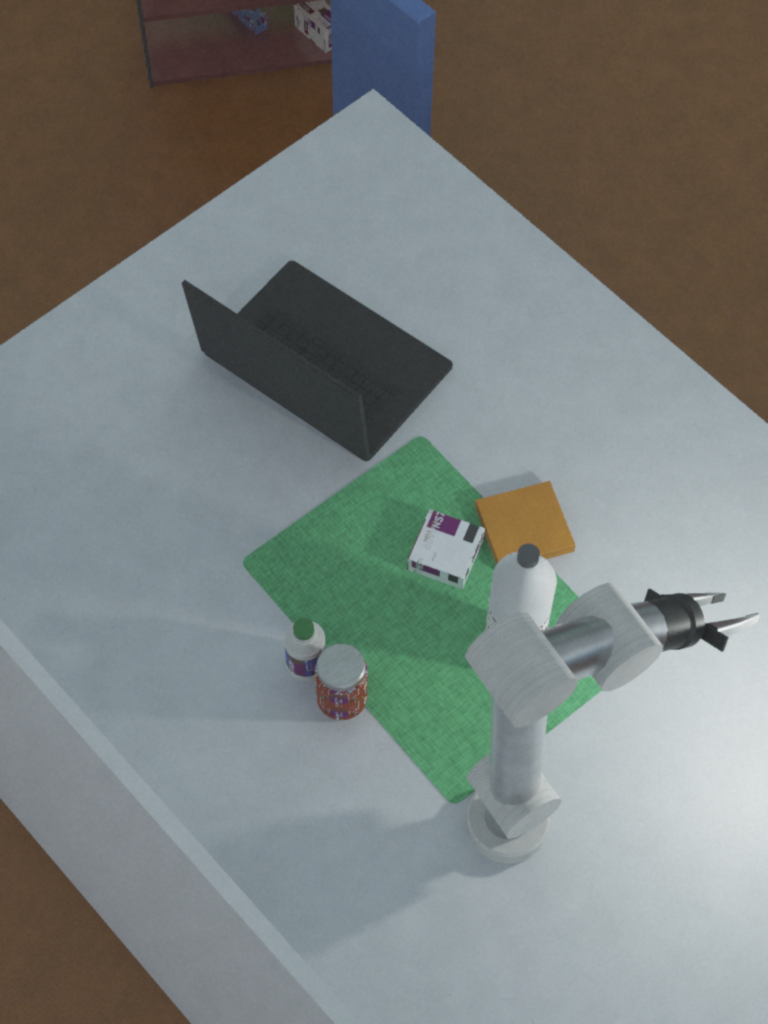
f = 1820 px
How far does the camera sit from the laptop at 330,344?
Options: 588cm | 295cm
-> 295cm
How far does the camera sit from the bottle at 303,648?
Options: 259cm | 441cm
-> 259cm
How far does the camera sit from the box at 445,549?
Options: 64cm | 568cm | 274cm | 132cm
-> 274cm
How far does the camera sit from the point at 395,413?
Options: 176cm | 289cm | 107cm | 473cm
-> 289cm
